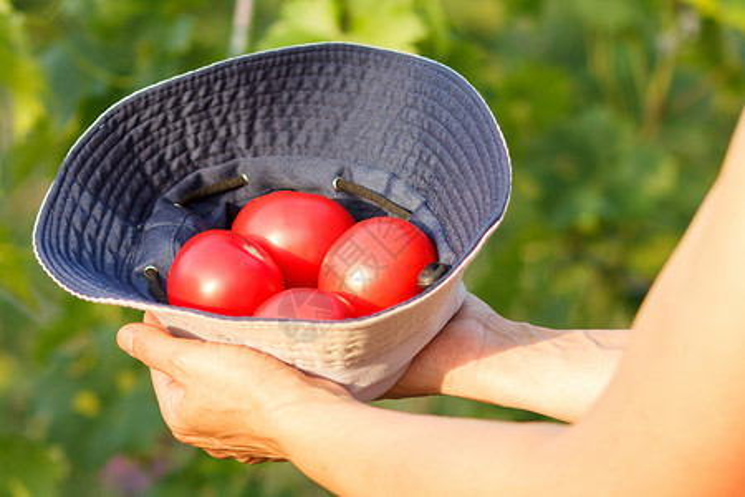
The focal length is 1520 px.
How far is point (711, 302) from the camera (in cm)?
70.2
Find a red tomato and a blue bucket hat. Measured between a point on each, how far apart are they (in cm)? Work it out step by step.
Red tomato: pixel (295, 231), depth ≈ 102.2 cm
Blue bucket hat: pixel (275, 149), depth ≈ 106.2 cm
Offset in the image plane ≈ 5.9 cm
Depth offset = 106.2 - 102.2 = 4.0 cm
Distance = √(offset in the image plane² + depth offset²) = √(5.9² + 4.0²) = 7.1 cm
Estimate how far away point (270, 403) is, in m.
0.87
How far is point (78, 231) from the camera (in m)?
0.97
